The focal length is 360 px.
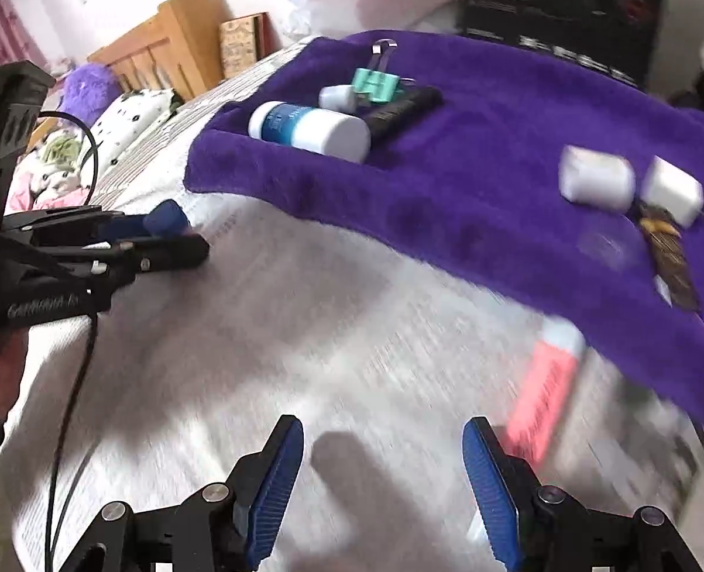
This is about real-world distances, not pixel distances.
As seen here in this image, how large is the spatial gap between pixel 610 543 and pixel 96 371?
237 mm

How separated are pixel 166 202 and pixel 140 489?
0.495 feet

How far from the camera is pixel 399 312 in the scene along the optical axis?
15.2cm

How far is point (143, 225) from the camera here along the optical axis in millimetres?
191

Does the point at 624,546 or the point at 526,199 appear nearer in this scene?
the point at 624,546

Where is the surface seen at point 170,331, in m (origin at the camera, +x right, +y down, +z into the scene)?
(-0.095, 0.021, 0.170)

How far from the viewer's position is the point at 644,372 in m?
0.106

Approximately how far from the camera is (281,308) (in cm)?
16.6

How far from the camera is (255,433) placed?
13.1 cm

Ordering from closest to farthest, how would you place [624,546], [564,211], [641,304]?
[624,546]
[641,304]
[564,211]

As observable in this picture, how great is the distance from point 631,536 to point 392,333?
0.376ft

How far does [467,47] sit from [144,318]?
0.310m

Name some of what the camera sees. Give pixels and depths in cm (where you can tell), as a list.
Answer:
- white plug [675,192]: 13.1 cm
- clear lid [604,247]

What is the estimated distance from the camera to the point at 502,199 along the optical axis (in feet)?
0.565

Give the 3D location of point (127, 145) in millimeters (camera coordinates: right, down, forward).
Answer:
(-711, -462, 920)

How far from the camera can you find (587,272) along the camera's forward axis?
105 millimetres

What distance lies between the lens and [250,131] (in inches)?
8.56

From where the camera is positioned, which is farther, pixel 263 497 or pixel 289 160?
pixel 289 160
